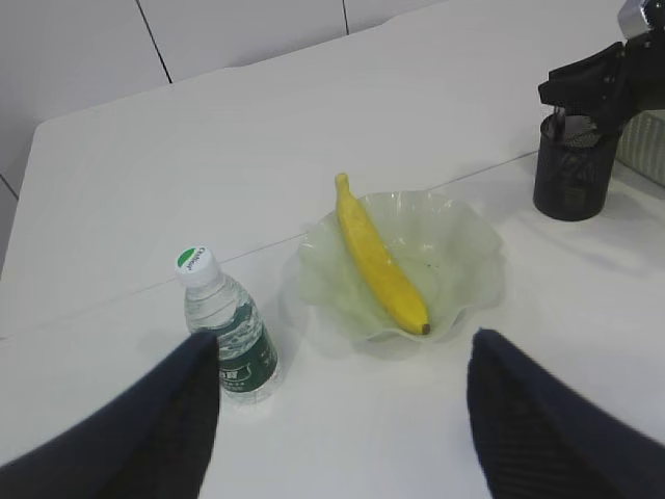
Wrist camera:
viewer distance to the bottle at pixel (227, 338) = 42 cm
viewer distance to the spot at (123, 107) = 103 cm
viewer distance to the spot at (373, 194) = 61 cm
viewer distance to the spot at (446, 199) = 59 cm
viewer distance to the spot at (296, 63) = 104 cm
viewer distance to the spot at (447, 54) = 97 cm
